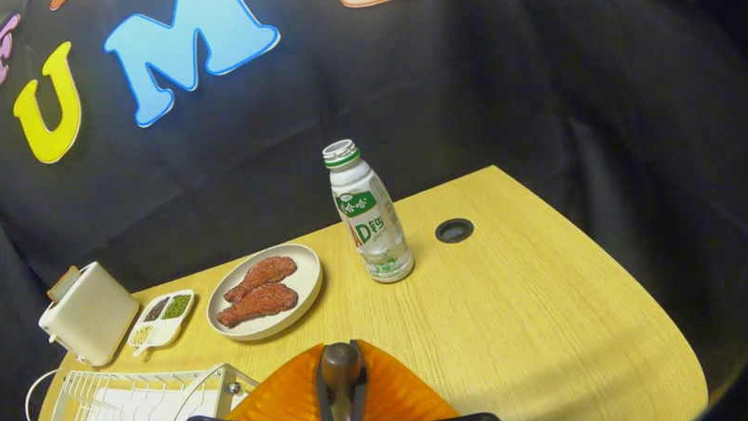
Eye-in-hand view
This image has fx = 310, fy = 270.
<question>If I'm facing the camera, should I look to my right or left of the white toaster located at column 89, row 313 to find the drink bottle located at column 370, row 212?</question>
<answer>Left.</answer>
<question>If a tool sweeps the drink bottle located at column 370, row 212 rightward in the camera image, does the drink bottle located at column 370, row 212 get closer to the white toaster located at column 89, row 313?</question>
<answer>No.</answer>
